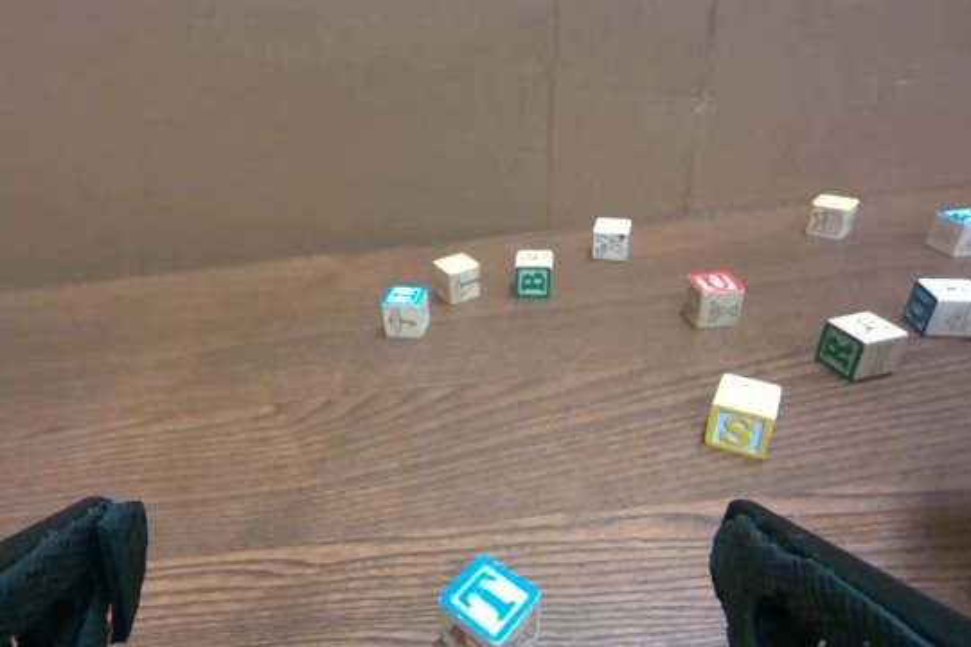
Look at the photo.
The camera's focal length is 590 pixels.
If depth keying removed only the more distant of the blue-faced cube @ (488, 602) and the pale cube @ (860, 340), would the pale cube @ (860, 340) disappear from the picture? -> Yes.
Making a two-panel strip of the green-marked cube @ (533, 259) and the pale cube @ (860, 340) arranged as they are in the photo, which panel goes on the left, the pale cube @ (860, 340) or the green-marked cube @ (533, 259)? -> The green-marked cube.
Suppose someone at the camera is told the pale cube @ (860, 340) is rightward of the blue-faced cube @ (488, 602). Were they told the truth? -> Yes.
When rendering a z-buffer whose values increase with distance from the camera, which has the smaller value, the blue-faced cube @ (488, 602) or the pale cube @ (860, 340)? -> The blue-faced cube.
